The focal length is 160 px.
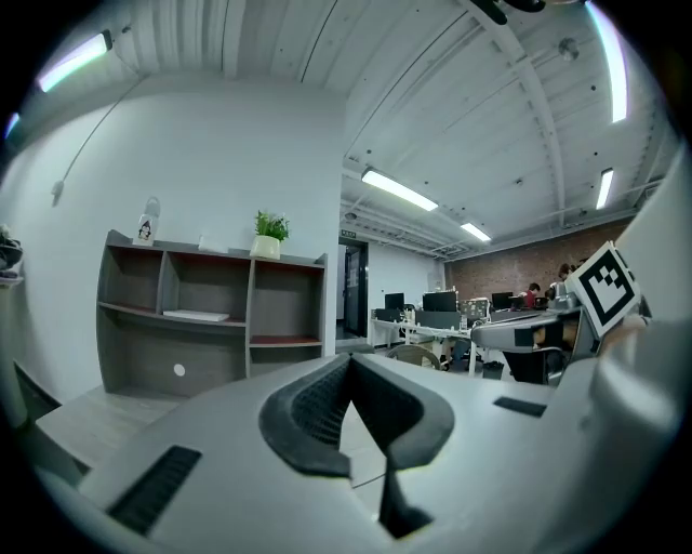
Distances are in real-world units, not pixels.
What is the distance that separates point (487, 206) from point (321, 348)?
11.222ft

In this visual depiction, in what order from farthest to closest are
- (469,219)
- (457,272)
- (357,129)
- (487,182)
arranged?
(457,272) > (469,219) > (487,182) > (357,129)

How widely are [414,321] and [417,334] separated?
226mm

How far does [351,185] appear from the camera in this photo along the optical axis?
215.1 centimetres

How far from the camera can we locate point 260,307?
1.829ft

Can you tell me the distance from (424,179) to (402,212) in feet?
2.818

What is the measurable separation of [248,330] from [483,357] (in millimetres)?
3398

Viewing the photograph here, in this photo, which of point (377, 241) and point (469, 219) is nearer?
point (469, 219)

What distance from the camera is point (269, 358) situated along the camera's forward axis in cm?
54.5

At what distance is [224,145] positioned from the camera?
1.787 feet

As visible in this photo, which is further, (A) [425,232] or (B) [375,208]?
(A) [425,232]

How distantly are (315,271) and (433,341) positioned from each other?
2742 millimetres

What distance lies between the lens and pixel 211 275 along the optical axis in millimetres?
493

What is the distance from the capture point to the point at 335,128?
845mm

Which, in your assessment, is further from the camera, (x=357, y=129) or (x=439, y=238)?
(x=439, y=238)

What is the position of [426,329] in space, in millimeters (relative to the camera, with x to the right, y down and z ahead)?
(1177, 778, 2173)

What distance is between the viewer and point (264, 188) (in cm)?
61.7

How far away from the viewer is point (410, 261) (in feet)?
14.028

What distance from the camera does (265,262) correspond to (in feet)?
1.628

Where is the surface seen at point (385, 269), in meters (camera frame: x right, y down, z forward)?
(0.965, -0.156, 3.902)

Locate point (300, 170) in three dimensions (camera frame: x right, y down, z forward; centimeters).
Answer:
(-22.5, -52.0, 70.0)

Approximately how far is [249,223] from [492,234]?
4.768m

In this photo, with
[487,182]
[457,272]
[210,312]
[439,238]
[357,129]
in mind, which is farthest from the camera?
[457,272]
